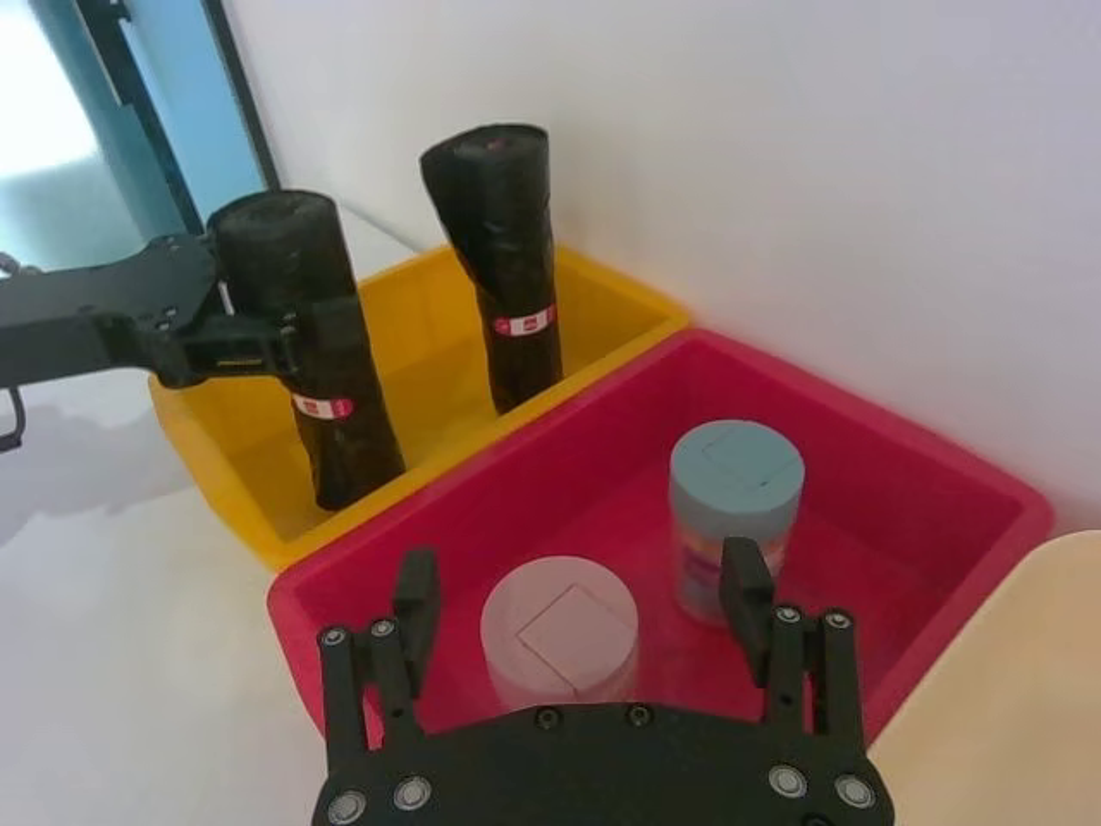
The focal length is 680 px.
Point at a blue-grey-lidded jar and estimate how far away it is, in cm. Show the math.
Position in the image: (738, 518)
Edges: (673, 521), (795, 521)
Size in pixels = 795 − 673 = 122 px
Real size ≈ 4.4 cm
Depth = focal length × real size ÷ size in pixels = 680 × 4.4 ÷ 122 = 24.5 cm
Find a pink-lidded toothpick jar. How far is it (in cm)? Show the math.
Position in the image: (559, 639)
Edges: (480, 637), (639, 622)
Size in pixels = √((639 − 480)² + (637 − 622)²) = 160 px
Real size ≈ 4.9 cm
Depth = focal length × real size ÷ size in pixels = 680 × 4.9 ÷ 160 = 20.8 cm
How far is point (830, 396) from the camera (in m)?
0.30
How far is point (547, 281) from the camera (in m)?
0.35
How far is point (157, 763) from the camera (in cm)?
27.4
